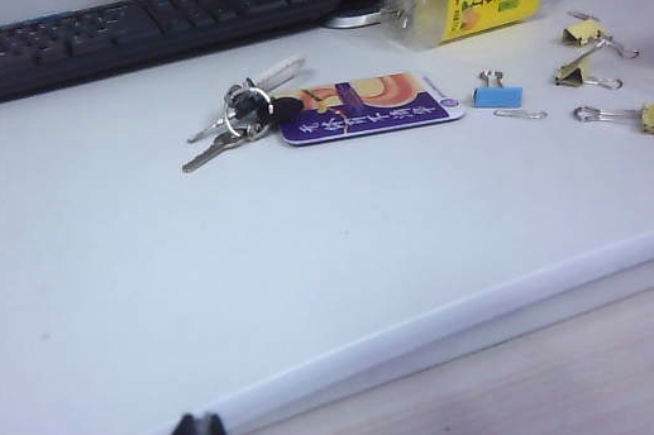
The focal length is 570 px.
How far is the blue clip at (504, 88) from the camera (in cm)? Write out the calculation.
Actual span ≈ 2.6 cm
Edges: (476, 88), (521, 88)
Apparent span = 521 − 476 = 45 px
Distance from the camera = focal length × actual span ÷ apparent span = 570 × 2.6 ÷ 45 = 32.9 cm
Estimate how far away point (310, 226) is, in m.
0.276
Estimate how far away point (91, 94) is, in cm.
43.1
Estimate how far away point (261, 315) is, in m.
0.234
